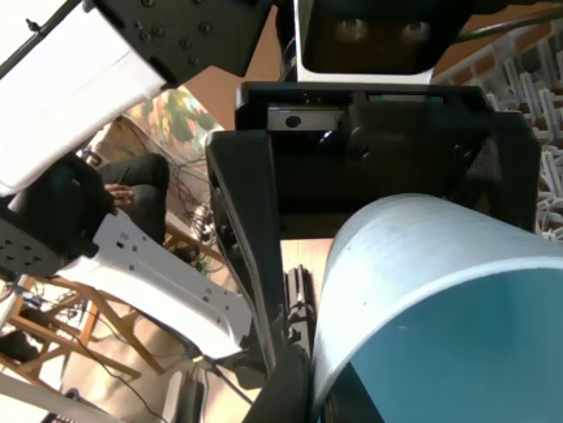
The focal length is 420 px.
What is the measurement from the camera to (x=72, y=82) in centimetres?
25.1

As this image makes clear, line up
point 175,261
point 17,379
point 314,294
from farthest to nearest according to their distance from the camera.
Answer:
point 17,379, point 314,294, point 175,261

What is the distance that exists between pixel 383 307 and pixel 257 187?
0.073m

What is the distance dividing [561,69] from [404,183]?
0.605 meters

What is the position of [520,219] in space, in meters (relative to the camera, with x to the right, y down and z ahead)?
(0.082, 0.003, 0.139)

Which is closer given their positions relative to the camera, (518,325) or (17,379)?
(518,325)

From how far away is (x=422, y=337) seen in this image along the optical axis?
0.135 m

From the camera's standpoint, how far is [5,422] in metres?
2.160

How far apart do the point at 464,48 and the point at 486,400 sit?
28.39 inches

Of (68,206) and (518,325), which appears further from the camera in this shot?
(68,206)

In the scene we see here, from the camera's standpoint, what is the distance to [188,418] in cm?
183.6

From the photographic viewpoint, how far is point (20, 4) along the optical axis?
6.953ft

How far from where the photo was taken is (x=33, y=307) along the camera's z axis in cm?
216.2

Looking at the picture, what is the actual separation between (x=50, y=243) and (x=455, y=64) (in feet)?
2.129

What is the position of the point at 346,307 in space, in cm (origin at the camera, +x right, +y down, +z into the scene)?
(1.3, 1.9, 8.3)

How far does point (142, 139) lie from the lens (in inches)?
100.38

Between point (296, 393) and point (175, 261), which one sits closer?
point (296, 393)

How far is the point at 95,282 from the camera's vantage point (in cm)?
39.9

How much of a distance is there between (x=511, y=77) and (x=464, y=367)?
666 millimetres

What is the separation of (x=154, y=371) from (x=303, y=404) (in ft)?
7.678

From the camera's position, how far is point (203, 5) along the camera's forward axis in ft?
0.651

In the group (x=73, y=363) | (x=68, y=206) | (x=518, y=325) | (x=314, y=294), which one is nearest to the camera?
(x=518, y=325)

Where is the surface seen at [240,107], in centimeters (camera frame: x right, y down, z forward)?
(-1.5, -3.8, 15.7)
